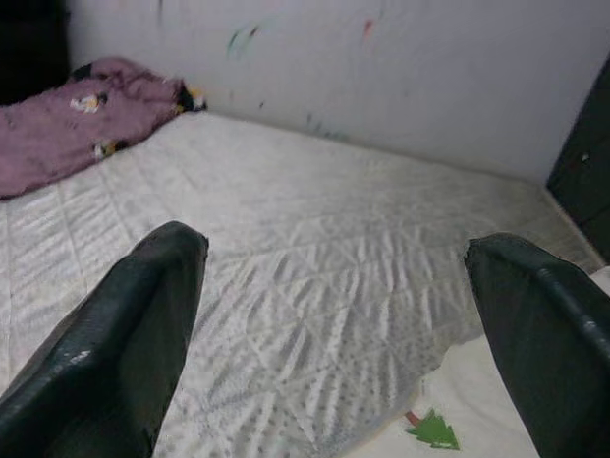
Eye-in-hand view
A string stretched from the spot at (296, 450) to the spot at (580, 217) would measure 100.5cm.
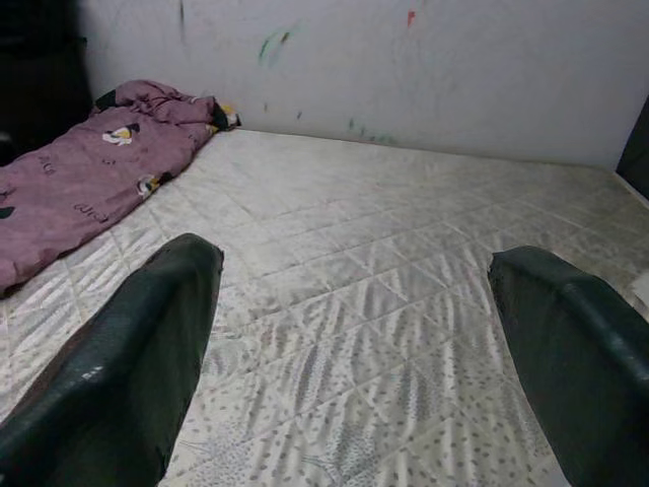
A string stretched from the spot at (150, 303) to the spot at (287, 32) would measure 137.1cm.
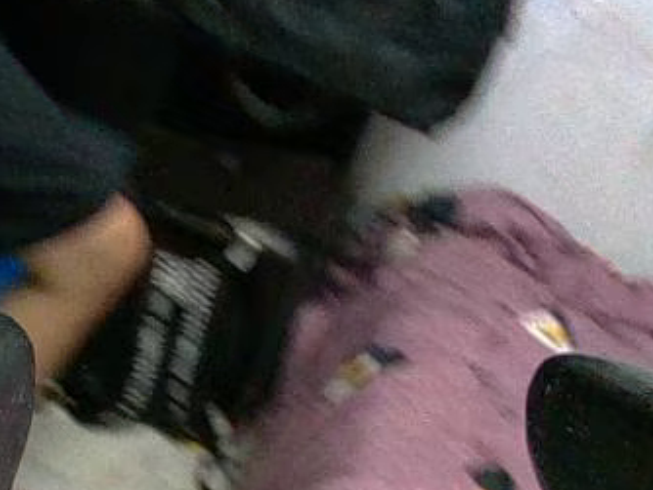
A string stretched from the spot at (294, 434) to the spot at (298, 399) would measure 11.2cm.
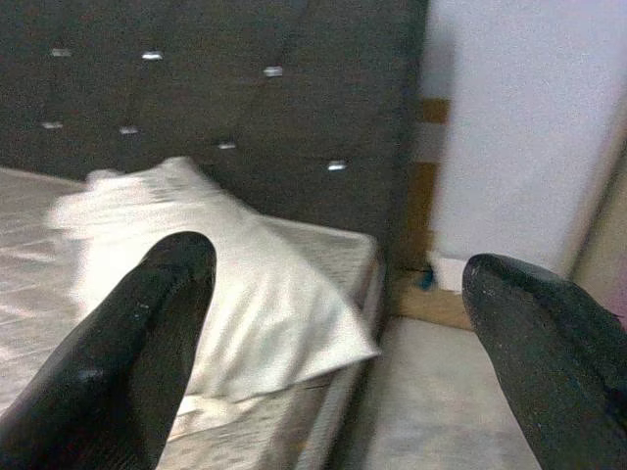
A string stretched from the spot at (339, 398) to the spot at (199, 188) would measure 46.1cm.
